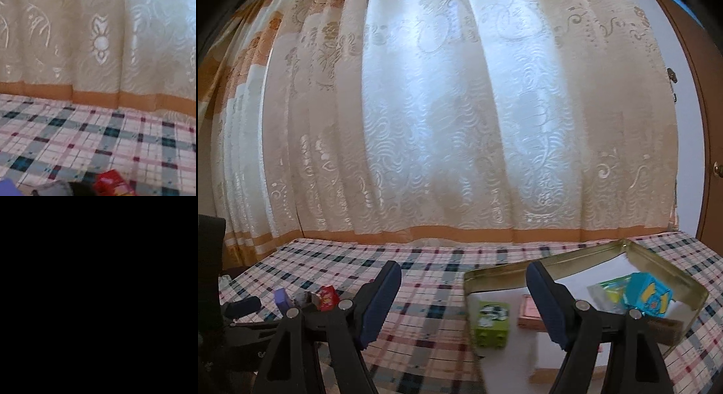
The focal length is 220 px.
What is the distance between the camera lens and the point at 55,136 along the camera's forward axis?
0.945 feet

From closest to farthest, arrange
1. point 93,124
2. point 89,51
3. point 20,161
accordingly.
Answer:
point 20,161 → point 93,124 → point 89,51

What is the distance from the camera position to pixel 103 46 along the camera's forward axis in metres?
0.351

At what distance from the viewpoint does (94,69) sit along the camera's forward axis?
369 millimetres

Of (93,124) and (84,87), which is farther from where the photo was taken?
(84,87)

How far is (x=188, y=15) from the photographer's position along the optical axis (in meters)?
0.332

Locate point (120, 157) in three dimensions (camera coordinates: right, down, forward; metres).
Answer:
(0.028, 0.071, 0.255)

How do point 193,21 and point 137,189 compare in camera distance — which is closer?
point 137,189

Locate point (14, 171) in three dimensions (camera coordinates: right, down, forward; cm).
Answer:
(-9.2, 7.7, 21.5)

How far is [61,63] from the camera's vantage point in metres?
0.386

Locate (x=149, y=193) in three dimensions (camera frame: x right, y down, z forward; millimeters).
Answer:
(53, 93, 200)

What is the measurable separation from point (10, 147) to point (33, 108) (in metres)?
0.122

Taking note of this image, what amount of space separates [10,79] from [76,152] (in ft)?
0.785

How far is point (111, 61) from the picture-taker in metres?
0.359

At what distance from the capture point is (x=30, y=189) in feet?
0.630

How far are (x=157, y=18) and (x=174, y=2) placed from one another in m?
0.045

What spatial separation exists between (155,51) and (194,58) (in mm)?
73

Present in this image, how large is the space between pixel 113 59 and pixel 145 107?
99mm

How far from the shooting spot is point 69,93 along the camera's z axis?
39.9 cm

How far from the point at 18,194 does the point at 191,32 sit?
1.147 ft

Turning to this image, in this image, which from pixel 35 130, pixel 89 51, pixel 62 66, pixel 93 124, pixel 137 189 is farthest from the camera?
pixel 62 66

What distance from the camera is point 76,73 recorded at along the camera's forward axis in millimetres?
381

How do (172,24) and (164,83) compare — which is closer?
(172,24)
